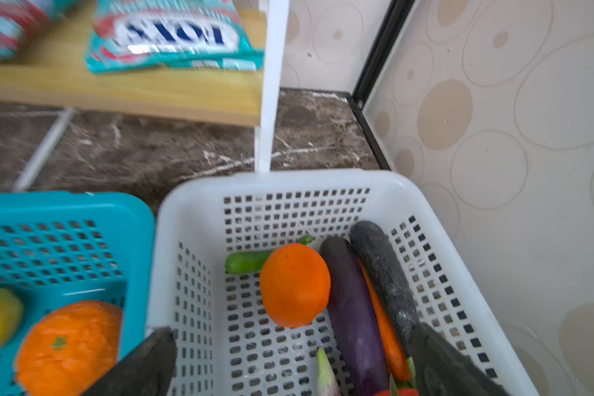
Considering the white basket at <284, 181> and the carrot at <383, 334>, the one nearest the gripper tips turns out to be the white basket.
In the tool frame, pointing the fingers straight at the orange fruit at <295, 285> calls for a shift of 0.4 centimetres right and 7.4 centimetres down.
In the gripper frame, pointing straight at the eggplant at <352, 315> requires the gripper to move down.
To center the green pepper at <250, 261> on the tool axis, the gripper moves 4.5 centimetres left and 9.1 centimetres down.
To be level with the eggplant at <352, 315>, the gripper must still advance 10.3 centimetres.
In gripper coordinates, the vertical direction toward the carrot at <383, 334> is down.
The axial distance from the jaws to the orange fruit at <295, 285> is 10.0 centimetres.
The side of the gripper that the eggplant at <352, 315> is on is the right.
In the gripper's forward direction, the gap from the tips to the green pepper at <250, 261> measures 15.2 centimetres.
